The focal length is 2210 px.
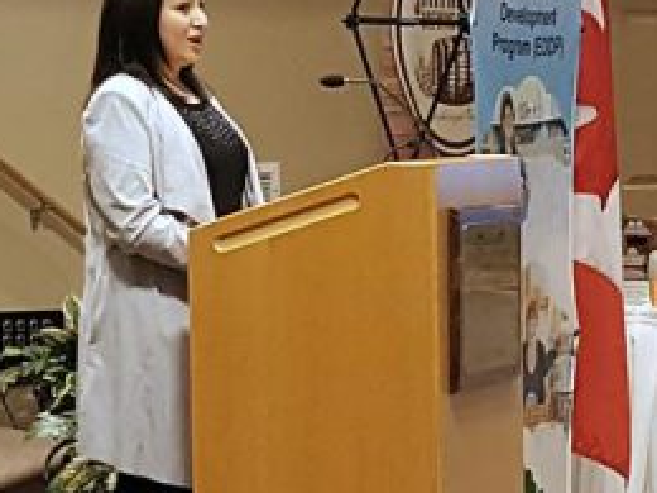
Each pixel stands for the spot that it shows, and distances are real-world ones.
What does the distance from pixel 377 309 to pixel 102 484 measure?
3.24ft

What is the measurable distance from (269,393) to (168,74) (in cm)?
66

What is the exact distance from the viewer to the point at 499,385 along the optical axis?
413 cm

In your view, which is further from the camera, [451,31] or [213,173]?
[451,31]

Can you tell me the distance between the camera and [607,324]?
5035 mm

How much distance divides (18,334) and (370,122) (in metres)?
1.34

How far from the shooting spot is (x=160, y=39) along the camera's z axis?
4.14 meters

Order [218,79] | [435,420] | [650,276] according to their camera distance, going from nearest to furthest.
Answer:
[435,420]
[650,276]
[218,79]

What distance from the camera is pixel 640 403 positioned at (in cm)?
546

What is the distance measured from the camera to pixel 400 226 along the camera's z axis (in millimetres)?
3837

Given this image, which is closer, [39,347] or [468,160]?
[468,160]

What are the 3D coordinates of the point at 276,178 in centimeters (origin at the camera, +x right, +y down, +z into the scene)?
(-16, -21, 670)

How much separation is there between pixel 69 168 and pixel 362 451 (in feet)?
9.02

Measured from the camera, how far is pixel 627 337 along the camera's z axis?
17.8 ft

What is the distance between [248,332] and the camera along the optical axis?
155 inches

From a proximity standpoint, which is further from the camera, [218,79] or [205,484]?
[218,79]

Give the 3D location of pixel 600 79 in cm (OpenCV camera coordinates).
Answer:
(62, -38, 509)

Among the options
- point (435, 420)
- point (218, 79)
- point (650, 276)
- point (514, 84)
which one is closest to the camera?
point (435, 420)

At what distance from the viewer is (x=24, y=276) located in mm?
6382

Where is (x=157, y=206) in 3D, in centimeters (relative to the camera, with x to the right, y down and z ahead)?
(-31, -7, 404)

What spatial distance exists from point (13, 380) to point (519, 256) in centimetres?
154

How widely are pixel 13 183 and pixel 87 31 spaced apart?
52 cm

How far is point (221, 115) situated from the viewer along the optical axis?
4.30 meters
